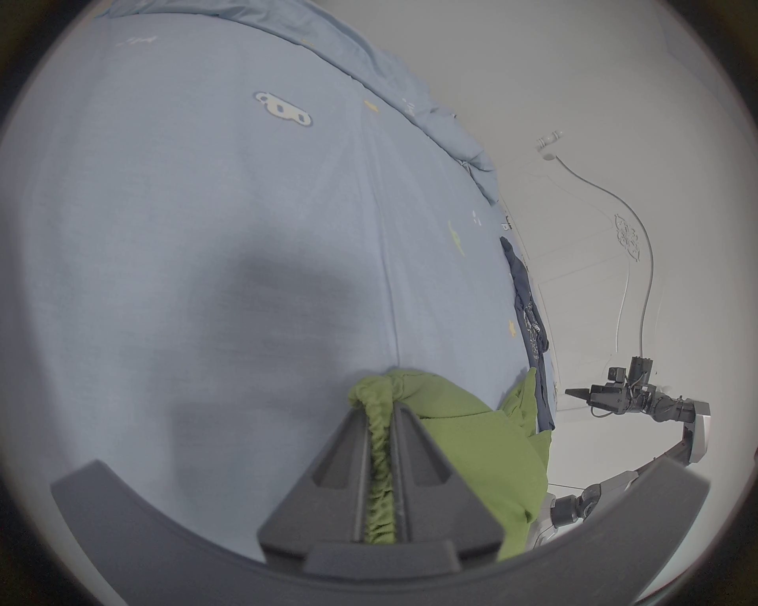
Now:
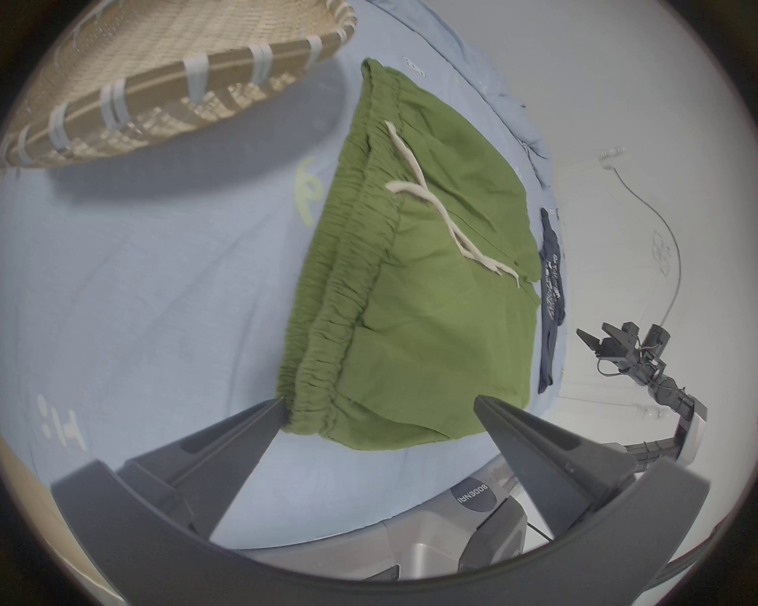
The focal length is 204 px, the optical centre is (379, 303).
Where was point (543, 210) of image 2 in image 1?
[503, 240]
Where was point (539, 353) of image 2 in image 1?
[537, 419]
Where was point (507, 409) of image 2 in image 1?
on the gripper
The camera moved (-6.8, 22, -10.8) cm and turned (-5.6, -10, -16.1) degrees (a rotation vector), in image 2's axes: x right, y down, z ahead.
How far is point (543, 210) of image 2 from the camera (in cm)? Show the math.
Same point in image 1: (503, 240)
Lens distortion: too large to triangulate
Estimated depth ≈ 57.7 cm
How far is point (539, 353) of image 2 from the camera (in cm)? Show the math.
Same point in image 1: (537, 419)
Lens distortion: too large to triangulate
Estimated depth ≈ 45.7 cm
